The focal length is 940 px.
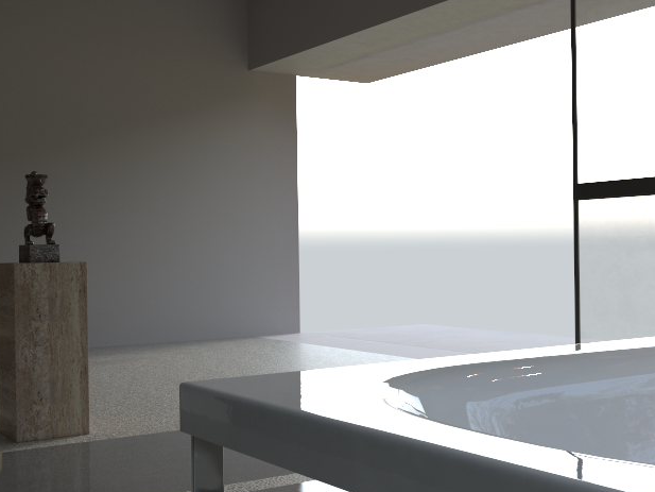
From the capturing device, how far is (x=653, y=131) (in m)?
7.35

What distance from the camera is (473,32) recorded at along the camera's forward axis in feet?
22.6

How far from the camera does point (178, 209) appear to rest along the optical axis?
7859mm

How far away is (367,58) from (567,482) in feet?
23.4

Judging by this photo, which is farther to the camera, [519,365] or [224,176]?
[224,176]

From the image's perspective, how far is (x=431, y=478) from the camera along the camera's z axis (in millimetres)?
1038

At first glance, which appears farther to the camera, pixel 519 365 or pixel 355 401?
pixel 519 365

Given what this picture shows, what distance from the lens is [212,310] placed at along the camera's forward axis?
8.02 meters

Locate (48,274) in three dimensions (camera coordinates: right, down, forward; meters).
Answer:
(-1.10, 0.11, 3.74)

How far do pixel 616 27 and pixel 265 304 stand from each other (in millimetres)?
3800

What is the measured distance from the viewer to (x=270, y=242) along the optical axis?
833 cm

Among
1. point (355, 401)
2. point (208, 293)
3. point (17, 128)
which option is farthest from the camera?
point (208, 293)

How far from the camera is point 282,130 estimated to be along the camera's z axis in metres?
8.41

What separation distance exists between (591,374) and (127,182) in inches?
242

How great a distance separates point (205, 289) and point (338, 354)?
1776 mm

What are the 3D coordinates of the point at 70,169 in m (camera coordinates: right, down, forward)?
(-2.00, -0.59, 7.37)

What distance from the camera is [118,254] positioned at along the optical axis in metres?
7.57

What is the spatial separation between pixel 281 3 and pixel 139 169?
1785mm

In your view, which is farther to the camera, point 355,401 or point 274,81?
point 274,81

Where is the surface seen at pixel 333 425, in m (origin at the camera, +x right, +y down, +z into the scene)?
(0.01, 0.23, 1.20)

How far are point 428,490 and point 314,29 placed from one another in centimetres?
657

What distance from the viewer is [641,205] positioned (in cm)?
740

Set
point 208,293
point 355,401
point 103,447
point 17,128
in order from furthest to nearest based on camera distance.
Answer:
1. point 208,293
2. point 17,128
3. point 103,447
4. point 355,401
